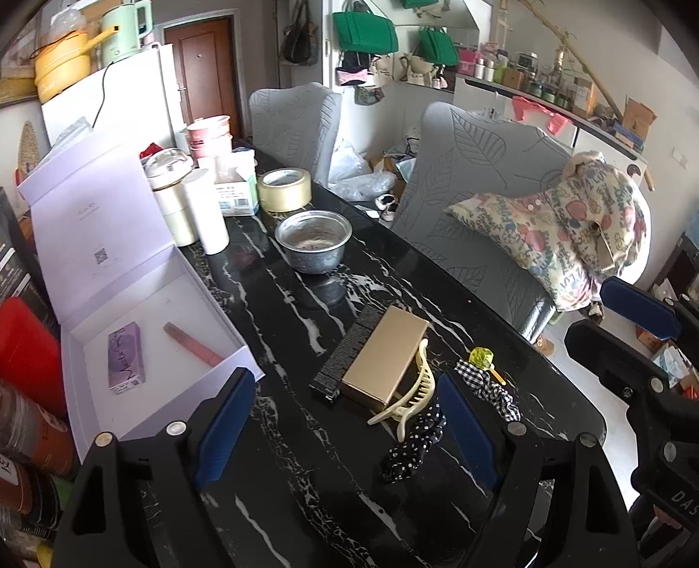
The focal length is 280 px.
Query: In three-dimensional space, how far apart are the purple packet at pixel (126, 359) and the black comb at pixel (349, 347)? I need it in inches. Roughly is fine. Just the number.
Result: 11
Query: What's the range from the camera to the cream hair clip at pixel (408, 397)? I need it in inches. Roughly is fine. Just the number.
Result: 9
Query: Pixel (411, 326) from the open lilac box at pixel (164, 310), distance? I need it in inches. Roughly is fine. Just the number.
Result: 13
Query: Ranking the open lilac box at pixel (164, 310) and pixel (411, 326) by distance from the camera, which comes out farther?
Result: open lilac box at pixel (164, 310)
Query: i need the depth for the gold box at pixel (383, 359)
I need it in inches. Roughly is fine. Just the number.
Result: 10
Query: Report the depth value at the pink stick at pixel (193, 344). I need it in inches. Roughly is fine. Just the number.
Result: 11
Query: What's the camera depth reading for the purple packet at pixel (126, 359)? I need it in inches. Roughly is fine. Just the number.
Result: 10
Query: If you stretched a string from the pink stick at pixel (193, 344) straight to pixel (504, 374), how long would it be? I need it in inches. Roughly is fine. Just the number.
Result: 14
